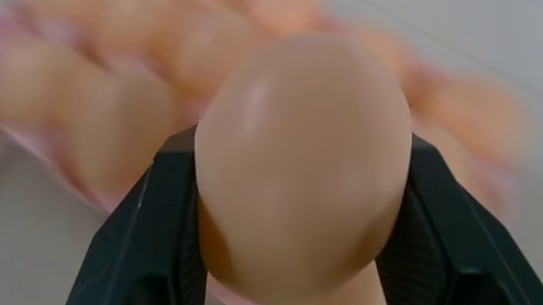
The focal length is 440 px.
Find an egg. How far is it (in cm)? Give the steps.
Position in the image: (305, 132)
Opposite edges: (197, 175), (408, 163)
Apparent size = √((408 - 197)² + (175 - 163)²) = 211 px
Physical size ≈ 3.3 cm
Distance = focal length × physical size / apparent size = 440 × 3.3 / 211 = 6.9 cm
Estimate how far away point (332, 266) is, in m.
0.07
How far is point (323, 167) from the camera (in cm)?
6.3
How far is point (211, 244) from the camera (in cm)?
6.7
